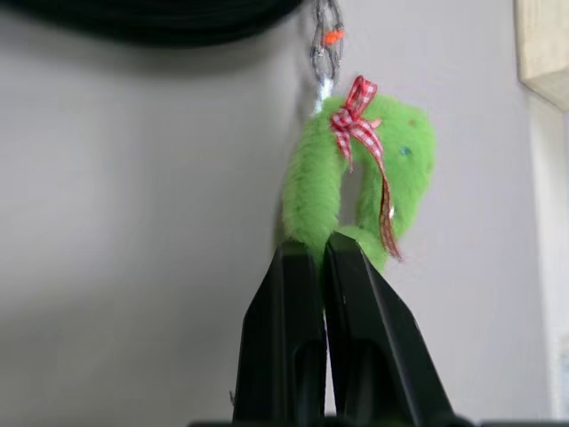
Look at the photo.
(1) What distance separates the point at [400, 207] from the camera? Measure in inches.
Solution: Somewhere near 5.1 inches.
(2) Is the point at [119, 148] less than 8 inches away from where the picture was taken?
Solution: yes
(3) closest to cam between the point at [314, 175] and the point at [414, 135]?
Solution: Looks like the point at [314, 175].
